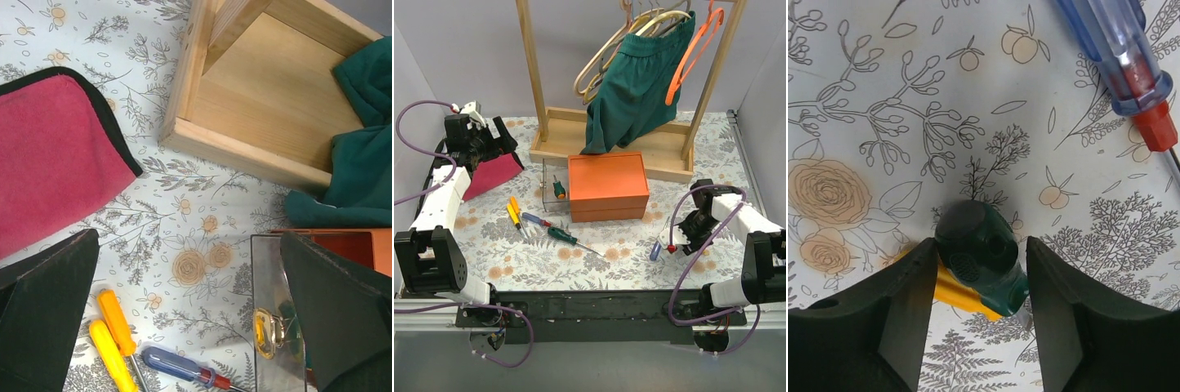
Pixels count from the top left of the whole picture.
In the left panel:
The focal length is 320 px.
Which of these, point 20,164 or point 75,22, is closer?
point 20,164

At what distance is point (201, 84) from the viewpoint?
381 millimetres

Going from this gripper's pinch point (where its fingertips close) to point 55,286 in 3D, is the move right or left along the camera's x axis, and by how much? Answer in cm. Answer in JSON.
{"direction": "left", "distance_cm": 4.3}

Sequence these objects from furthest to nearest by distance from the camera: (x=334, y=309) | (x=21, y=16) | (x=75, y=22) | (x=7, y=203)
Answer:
(x=75, y=22)
(x=21, y=16)
(x=7, y=203)
(x=334, y=309)

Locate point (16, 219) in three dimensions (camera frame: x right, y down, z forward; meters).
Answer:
(-0.163, 0.021, 0.286)

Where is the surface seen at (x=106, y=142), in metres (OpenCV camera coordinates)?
(-0.087, -0.053, 0.312)

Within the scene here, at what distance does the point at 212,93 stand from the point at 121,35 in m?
0.120

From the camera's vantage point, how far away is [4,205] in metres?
0.285

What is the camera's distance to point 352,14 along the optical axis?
0.504 metres

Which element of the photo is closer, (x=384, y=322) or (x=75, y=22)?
(x=384, y=322)

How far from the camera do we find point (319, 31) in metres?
0.440

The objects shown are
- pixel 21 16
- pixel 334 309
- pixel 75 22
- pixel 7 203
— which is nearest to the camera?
pixel 334 309

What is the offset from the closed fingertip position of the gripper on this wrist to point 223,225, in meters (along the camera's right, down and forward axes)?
(0.036, 0.016, 0.231)

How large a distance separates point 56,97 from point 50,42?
0.203 feet

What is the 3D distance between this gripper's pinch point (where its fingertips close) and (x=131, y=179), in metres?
0.183

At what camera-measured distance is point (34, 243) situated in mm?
300

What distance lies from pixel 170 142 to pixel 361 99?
11.73 inches

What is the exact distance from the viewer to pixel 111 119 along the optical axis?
12.80 inches

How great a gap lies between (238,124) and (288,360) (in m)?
0.262

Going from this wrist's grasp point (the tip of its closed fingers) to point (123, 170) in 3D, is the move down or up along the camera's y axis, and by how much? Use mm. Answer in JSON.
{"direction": "up", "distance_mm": 44}

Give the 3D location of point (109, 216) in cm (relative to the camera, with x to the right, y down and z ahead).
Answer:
(-8.9, 2.2, 33.0)

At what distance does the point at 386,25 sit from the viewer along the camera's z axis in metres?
0.532

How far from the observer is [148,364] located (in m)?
0.317

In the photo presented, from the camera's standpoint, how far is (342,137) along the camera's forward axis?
0.423 meters

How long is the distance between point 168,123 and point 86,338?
23.1cm

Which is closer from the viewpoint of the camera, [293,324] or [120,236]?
[293,324]

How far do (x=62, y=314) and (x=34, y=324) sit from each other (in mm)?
20
